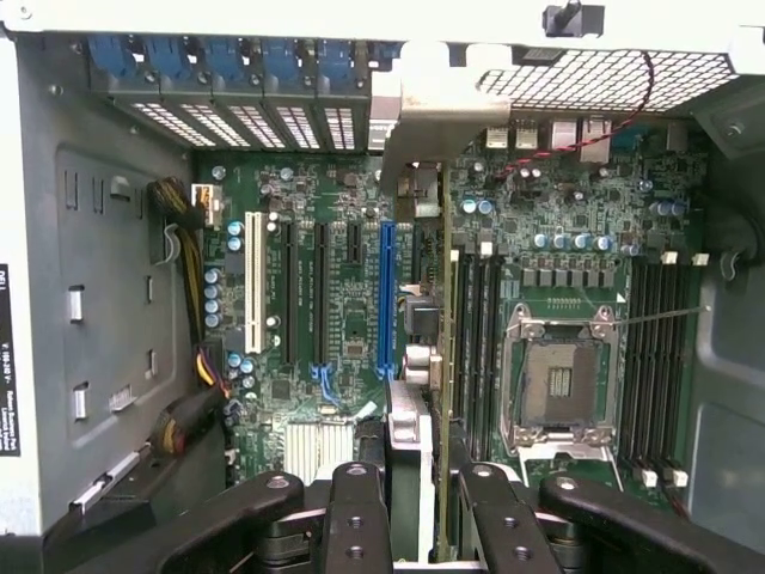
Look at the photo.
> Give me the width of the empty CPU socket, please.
1.9 in
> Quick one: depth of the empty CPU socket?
12.2 in
